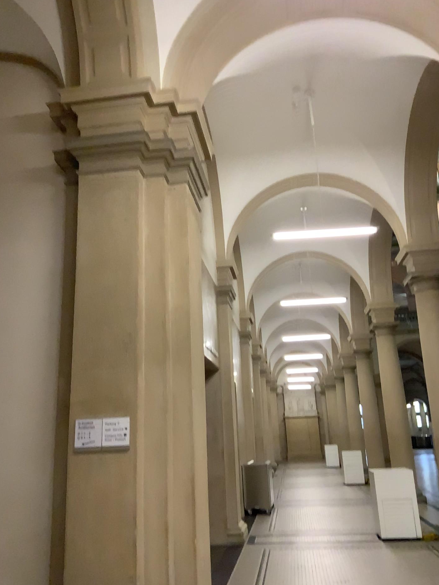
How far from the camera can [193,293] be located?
468cm

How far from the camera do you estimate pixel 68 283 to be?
450 cm

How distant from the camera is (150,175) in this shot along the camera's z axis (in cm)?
450

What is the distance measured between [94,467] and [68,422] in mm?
395

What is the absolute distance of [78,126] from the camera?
4.61 meters

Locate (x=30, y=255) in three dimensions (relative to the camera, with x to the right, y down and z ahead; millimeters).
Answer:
(-1729, -340, 4623)

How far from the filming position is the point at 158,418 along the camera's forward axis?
3.96 metres

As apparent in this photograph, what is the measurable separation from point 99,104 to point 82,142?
16.0 inches

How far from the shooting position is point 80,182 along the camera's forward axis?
4457 millimetres

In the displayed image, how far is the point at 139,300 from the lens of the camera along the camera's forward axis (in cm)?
412

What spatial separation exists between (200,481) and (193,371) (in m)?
0.91

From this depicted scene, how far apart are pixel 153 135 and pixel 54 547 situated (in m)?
3.49

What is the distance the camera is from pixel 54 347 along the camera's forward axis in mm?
4375

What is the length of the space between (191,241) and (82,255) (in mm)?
1060

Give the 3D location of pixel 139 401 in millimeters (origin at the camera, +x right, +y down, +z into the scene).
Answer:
(-619, 843, 3896)

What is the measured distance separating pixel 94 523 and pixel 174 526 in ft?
1.97

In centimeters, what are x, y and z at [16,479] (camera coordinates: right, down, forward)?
(-164, 152, 409)

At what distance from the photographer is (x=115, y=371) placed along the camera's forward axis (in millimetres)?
3942
